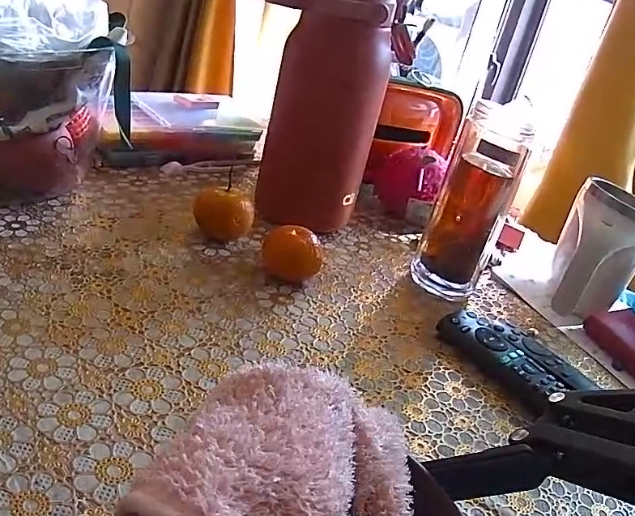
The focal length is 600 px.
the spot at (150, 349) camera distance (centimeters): 37.6
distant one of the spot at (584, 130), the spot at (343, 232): spot at (584, 130)
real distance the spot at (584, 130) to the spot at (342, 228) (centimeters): 63.3
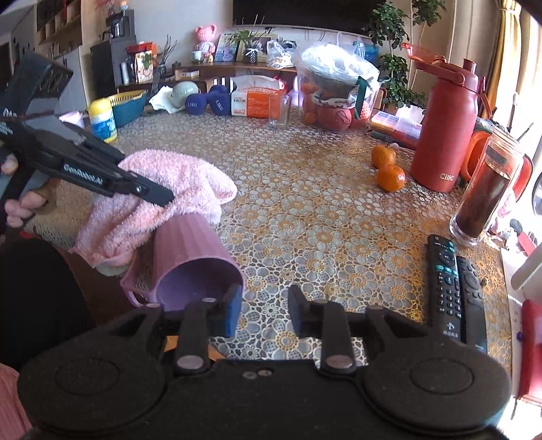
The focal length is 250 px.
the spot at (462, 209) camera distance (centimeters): 29.1
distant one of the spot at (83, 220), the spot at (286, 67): spot at (286, 67)
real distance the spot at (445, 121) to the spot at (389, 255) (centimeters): 27.2
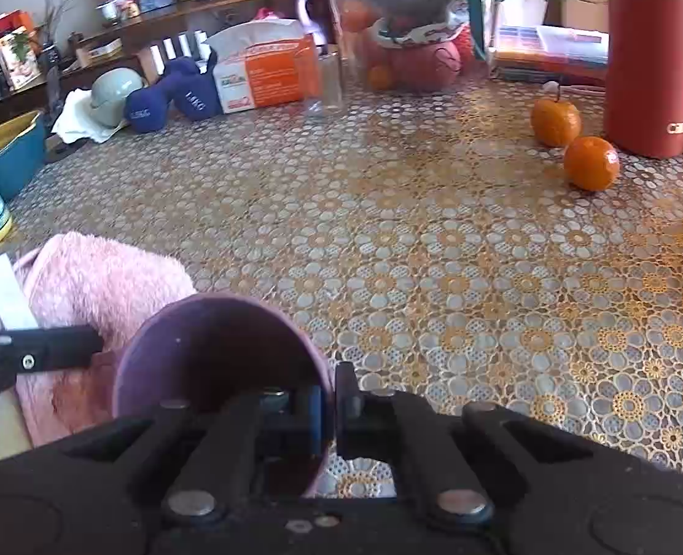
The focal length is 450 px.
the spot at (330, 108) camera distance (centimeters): 49.5
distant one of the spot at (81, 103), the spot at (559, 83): spot at (81, 103)
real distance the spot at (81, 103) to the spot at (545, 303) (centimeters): 69.1
